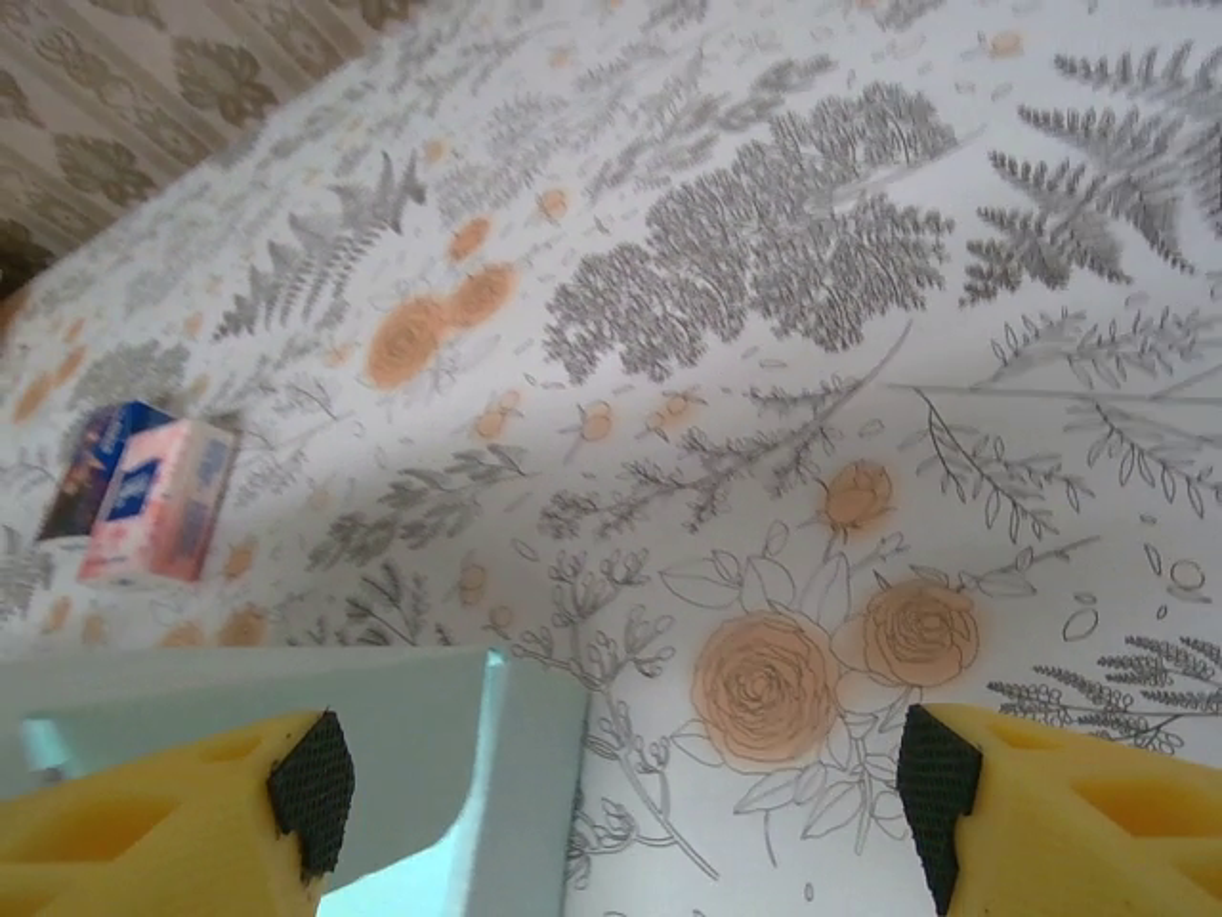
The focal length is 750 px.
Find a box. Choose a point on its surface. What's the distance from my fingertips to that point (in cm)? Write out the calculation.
Where the fingertips would meet: pixel (626, 742), depth ~ 9.3 cm
Box: pixel (155, 524), depth ~ 31.9 cm
Ahead = object depth - fingertip depth = 31.9 - 9.3 = 22.6 cm
Right of the fingertips ~ -20.0 cm
Down from the fingertips ~ -0.7 cm
Distance = sqrt(ahead**2 + right**2 + down**2) = sqrt(22.6**2 + (-20.0)**2 + (-0.7)**2) = 30.2 cm
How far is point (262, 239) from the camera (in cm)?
44.3
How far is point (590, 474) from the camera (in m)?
0.25
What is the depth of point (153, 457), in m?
0.34
